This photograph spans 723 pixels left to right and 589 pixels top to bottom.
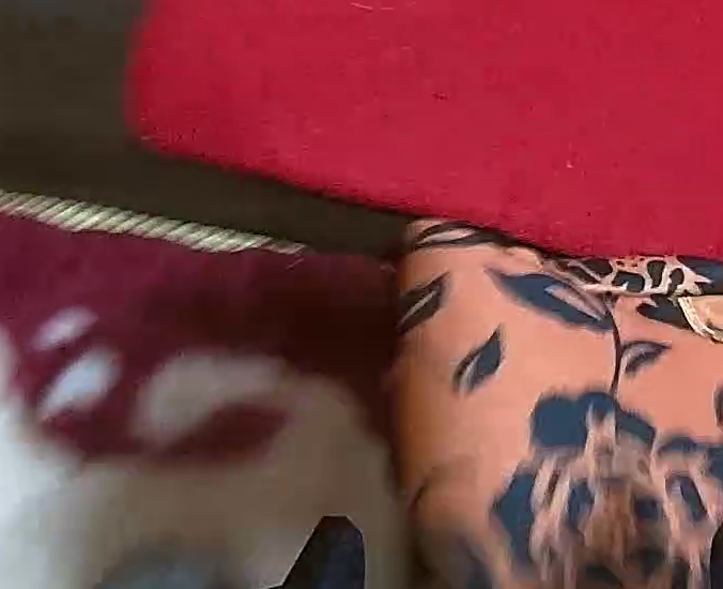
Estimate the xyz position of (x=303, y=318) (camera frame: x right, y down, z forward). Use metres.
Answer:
(-0.017, 0.007, 0.186)

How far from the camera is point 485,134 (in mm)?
217

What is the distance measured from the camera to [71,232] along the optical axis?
211mm

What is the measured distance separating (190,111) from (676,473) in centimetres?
18.8

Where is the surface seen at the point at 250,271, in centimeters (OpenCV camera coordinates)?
(-3.4, -0.7, 19.8)

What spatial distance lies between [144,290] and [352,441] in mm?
81

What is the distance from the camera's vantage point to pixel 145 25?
0.683 feet

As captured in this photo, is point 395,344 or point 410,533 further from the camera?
point 395,344

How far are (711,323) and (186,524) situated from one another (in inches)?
6.52

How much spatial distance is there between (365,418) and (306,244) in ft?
0.279

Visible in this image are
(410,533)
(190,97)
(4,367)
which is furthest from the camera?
(190,97)

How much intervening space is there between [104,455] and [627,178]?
0.630ft

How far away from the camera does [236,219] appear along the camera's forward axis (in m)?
0.231

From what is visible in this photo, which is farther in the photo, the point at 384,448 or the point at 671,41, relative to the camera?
the point at 671,41

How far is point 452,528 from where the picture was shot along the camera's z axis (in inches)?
5.20

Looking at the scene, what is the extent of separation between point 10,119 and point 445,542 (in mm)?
219

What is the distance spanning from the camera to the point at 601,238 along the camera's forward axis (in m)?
0.229

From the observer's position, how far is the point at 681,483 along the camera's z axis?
141 millimetres

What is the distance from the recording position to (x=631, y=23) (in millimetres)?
198

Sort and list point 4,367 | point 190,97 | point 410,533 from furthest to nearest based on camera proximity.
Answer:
point 190,97, point 4,367, point 410,533

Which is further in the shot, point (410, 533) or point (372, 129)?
point (372, 129)

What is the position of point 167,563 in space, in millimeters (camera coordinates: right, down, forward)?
(-48, 60, 140)

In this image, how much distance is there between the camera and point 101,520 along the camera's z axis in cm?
14.8
